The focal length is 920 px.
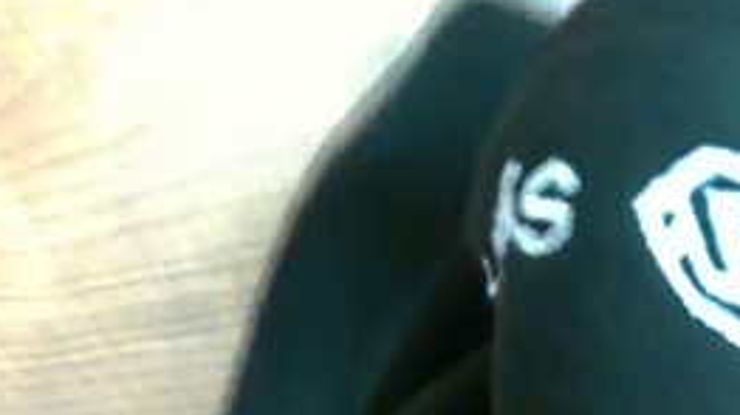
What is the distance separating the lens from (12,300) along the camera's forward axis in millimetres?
281

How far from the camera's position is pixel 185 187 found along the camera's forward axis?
0.274 metres

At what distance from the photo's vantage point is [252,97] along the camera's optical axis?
0.271 metres

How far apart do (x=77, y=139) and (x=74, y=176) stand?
11 mm

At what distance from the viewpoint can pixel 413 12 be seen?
0.871 ft

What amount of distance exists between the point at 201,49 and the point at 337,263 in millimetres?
73

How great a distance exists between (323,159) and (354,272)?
0.034m

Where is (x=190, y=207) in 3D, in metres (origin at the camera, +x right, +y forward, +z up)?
(-0.051, 0.274, 0.000)

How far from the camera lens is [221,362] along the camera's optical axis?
275 mm

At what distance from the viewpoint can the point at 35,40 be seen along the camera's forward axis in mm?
278

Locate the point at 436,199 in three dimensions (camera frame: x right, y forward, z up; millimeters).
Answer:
(20, 260, 2)

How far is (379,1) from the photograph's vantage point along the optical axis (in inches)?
10.48

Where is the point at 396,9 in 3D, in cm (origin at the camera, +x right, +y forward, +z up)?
(0.9, 26.6, 5.7)

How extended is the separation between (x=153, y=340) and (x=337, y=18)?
108 mm

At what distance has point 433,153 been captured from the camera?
0.262m

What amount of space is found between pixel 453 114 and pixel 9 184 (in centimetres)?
13.0

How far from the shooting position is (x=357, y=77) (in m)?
0.268
